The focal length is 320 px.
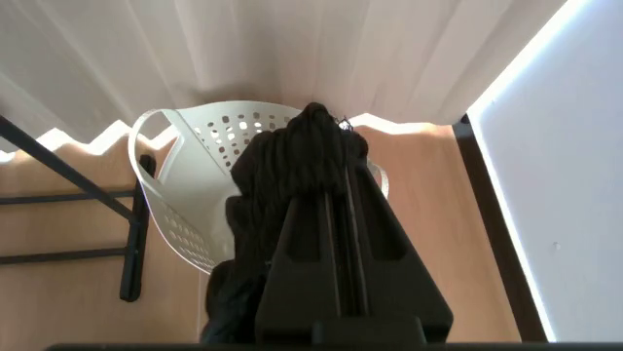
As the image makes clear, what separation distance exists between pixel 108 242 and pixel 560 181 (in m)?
1.123

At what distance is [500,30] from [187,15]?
26.76 inches

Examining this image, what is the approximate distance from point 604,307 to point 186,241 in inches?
32.80

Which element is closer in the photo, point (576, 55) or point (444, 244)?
point (576, 55)

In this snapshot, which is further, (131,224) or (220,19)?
(131,224)

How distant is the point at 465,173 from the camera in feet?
3.385

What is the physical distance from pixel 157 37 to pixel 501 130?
2.987ft

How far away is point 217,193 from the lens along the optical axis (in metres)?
0.859

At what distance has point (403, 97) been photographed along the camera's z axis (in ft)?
3.010

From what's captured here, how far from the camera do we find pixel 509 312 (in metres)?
0.846

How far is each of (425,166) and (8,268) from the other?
120.9 cm

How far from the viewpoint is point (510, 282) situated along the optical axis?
0.849 metres

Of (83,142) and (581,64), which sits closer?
(581,64)

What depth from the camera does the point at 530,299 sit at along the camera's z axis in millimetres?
783

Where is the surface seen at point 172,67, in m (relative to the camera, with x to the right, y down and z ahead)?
(-0.343, -0.269, 0.760)

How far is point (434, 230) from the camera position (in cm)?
93.5

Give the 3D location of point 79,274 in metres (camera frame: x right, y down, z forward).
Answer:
(-0.602, 0.249, 0.792)

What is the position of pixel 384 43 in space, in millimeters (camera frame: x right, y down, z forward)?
(163, -308, 717)

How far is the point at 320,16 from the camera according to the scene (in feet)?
2.077

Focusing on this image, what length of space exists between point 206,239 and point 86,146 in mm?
524

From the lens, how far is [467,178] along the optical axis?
102.1 cm
